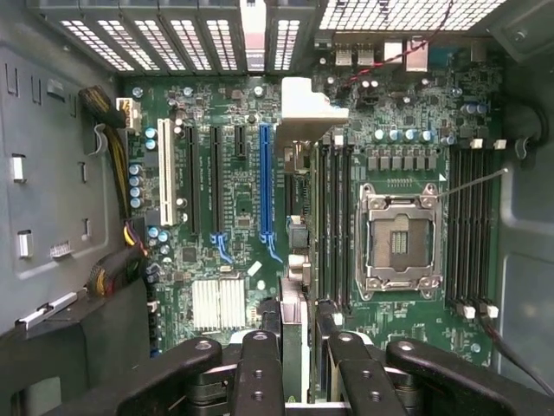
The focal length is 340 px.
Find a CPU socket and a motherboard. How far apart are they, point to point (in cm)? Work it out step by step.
CPU socket: pixel (396, 225), depth ≈ 29.2 cm
Motherboard: pixel (358, 204), depth ≈ 28.7 cm
Difference in the image plane ≈ 3.9 cm
Depth difference = 29.2 - 28.7 = 0.5 cm
Total distance = sqrt(difference in the image plane^2 + depth difference^2) = sqrt(3.9^2 + 0.5^2) = 3.9 cm
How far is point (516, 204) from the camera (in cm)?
28.3
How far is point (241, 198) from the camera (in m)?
0.29
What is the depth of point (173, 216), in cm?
27.7
